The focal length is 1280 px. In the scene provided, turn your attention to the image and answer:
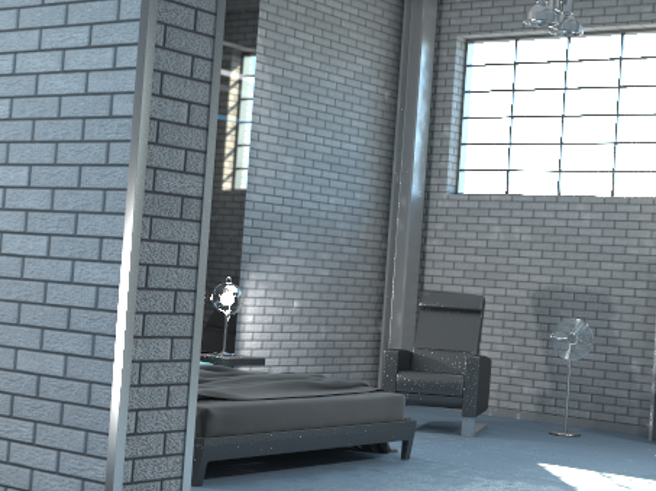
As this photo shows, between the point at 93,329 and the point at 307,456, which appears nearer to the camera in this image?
the point at 93,329

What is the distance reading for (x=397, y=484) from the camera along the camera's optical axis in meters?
7.32

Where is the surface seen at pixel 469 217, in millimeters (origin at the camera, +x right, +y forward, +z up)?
(1312, 11831, 255)

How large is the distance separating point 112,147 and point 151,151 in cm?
12

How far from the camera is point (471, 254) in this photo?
11.8 meters

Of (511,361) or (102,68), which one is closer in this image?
(102,68)

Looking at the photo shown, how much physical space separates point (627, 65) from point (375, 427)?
4.72 m

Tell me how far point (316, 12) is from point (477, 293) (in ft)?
9.53

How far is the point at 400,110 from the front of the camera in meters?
12.1

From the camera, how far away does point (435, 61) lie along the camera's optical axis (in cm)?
1220

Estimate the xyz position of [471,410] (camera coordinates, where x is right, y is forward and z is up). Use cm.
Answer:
(110, 979, -127)

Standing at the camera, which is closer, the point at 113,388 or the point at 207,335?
the point at 113,388

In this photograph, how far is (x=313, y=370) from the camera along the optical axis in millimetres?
11431

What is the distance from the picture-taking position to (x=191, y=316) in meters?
4.04

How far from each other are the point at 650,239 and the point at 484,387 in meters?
1.96

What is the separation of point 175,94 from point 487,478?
4429mm

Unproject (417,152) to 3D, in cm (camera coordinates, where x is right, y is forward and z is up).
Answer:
(84, 1196, 86)

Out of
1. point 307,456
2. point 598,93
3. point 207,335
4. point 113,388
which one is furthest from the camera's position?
point 598,93

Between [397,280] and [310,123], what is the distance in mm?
1777

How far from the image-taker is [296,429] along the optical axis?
24.7 ft

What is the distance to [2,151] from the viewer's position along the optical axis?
426 centimetres

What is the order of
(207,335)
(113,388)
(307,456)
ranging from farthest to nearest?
(207,335) > (307,456) > (113,388)

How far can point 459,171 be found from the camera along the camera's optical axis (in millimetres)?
12127
